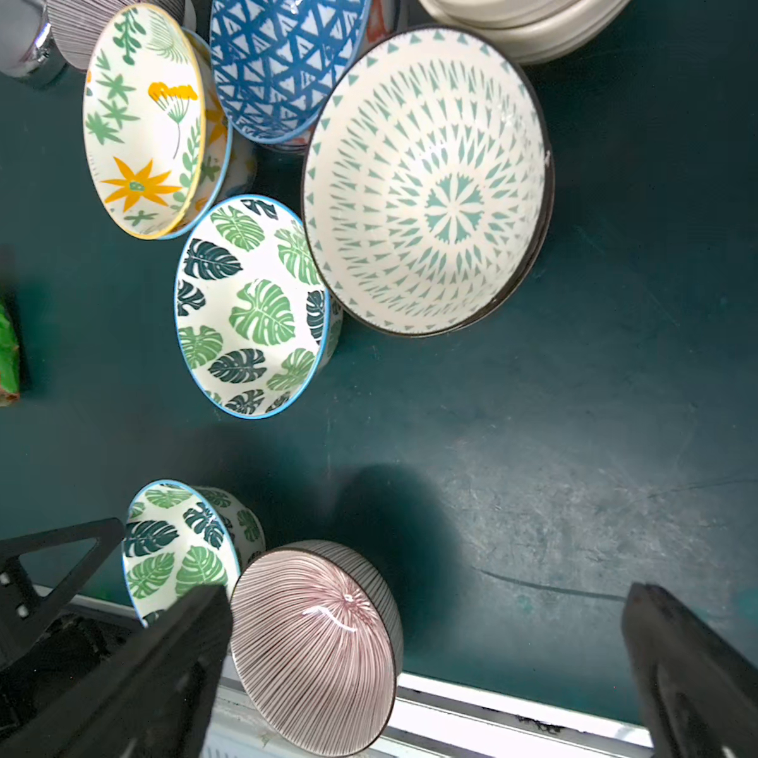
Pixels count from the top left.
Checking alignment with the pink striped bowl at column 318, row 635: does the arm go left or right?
left
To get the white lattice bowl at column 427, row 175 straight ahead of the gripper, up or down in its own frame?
up
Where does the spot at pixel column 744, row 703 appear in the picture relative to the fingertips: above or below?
below
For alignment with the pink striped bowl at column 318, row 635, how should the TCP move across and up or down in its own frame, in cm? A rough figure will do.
left by 6; down by 17
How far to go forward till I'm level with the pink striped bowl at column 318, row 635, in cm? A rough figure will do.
11
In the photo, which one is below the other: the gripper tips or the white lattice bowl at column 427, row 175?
the gripper tips
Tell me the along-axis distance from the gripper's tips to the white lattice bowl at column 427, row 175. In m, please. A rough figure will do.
0.19
